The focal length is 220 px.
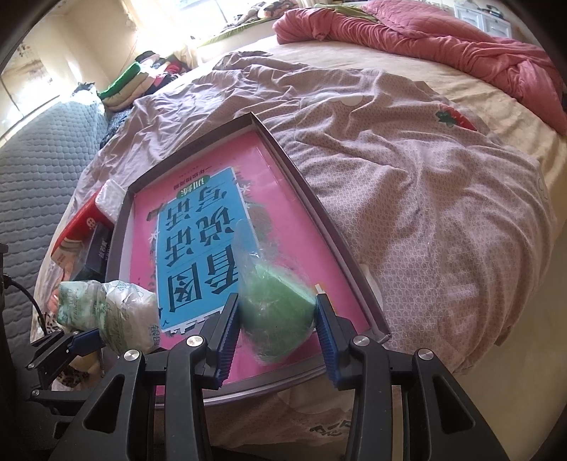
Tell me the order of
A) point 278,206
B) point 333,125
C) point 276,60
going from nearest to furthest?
point 278,206 < point 333,125 < point 276,60

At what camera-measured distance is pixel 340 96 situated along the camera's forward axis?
235 millimetres

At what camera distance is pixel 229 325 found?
0.090 m

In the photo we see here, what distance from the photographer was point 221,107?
1.073 feet

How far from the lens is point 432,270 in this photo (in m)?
0.126

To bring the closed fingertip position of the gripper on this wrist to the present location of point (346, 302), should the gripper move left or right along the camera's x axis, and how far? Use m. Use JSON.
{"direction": "right", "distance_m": 0.042}

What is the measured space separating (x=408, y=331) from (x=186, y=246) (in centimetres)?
20.5

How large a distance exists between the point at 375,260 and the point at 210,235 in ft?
0.477

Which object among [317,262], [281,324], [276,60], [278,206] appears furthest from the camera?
[276,60]

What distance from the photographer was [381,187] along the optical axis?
6.24 inches

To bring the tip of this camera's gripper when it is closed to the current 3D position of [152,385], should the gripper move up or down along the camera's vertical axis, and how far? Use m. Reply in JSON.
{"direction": "down", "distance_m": 0.019}

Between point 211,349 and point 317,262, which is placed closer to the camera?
point 211,349

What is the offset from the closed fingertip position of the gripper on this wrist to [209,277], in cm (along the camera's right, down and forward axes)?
(-6.0, -0.8, 4.8)

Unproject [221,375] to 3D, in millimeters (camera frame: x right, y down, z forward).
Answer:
(-22, 49, 69)

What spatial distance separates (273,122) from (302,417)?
0.337 m

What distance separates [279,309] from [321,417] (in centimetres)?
10.0

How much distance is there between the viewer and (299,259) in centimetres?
16.1

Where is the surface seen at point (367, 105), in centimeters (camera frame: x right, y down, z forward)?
(10.8, -16.8, 21.3)

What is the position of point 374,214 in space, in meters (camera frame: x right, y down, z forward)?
(0.072, -0.021, 0.155)

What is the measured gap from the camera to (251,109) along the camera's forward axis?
31.8 centimetres

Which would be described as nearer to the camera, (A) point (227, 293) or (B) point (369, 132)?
(A) point (227, 293)

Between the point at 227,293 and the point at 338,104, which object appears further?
the point at 338,104

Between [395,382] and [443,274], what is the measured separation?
9.8 cm

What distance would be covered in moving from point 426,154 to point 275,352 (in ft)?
0.685

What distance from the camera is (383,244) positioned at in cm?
14.8

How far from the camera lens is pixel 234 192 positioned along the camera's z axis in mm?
222

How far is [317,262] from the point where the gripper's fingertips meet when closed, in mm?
43
